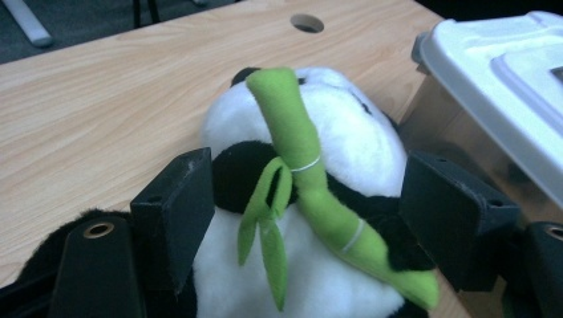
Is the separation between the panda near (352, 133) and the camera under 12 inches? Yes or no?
yes
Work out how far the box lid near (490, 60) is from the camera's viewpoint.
Maybe 6.8 inches.
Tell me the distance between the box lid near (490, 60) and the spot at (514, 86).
1.0 inches
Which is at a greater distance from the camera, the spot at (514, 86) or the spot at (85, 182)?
It would be the spot at (85, 182).
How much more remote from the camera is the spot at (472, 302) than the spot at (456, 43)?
1.7 inches farther.
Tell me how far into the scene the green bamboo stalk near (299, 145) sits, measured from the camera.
4.4 inches or so.
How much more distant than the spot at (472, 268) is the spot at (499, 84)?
Estimated 3.4 inches.
